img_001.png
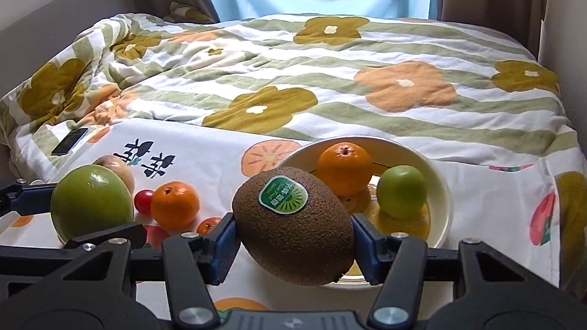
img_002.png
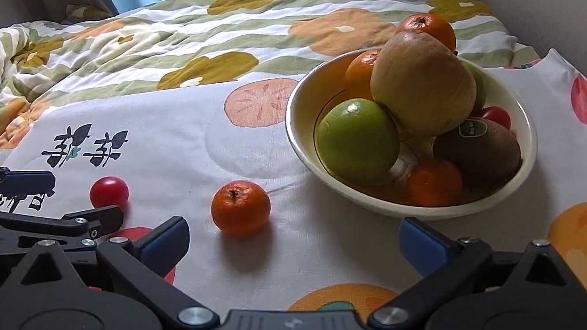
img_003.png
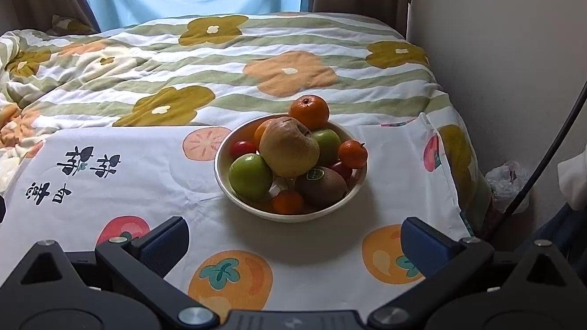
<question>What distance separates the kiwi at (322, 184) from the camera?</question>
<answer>roughly 39.1 cm</answer>
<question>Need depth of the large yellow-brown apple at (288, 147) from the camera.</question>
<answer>roughly 37.7 cm</answer>
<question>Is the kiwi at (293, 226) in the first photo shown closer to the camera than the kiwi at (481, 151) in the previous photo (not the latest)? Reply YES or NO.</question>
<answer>YES</answer>
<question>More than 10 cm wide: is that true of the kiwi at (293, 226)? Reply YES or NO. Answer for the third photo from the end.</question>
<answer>NO</answer>
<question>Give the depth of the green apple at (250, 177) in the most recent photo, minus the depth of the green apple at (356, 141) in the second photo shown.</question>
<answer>18.9 cm</answer>
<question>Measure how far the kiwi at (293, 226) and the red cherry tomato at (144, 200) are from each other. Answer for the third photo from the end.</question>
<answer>roughly 32.0 cm</answer>
